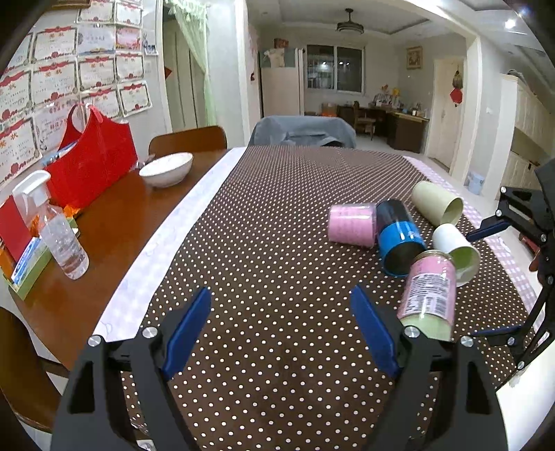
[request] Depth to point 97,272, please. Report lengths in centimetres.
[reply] 27.3
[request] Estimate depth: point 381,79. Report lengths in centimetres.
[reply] 370.9
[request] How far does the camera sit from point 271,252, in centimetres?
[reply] 30.7
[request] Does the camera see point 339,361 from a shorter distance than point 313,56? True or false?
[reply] true
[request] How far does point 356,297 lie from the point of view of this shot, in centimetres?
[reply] 10.8
